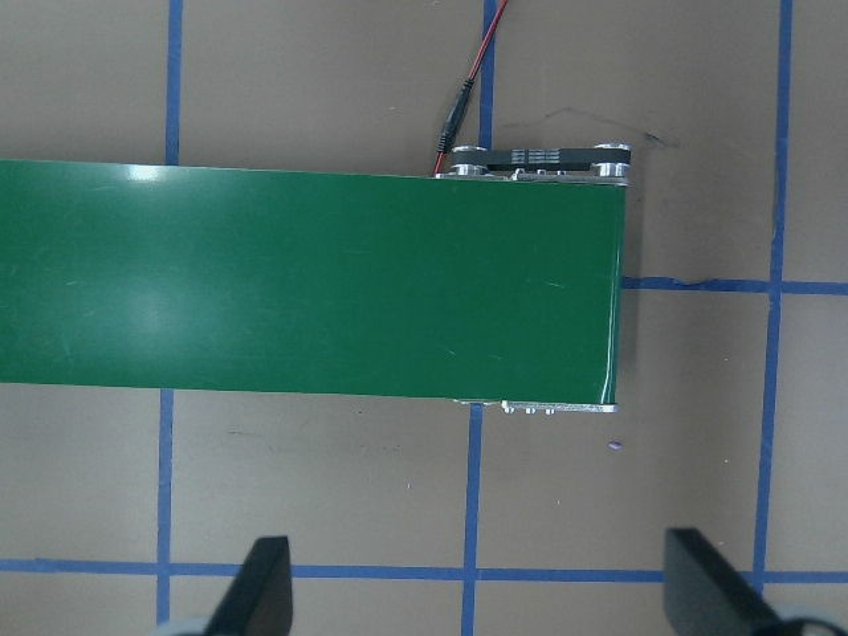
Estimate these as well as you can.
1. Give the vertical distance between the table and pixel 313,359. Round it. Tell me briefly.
Relative to the table, the height of pixel 313,359 is 7cm.
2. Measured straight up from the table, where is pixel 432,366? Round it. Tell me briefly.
Relative to the table, the height of pixel 432,366 is 7cm.
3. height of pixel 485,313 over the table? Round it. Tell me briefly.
Pixel 485,313 is 7cm above the table.
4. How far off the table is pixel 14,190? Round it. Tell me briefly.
Relative to the table, the height of pixel 14,190 is 7cm.
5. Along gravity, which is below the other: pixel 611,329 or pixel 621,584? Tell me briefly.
Of pixel 611,329 and pixel 621,584, pixel 621,584 is lower.
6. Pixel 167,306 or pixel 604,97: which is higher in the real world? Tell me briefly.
Of pixel 167,306 and pixel 604,97, pixel 167,306 is higher.
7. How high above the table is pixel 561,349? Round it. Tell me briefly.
Pixel 561,349 is 7cm above the table.
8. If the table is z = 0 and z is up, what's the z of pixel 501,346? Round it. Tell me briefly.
Measured up from the table, pixel 501,346 is at 7cm.
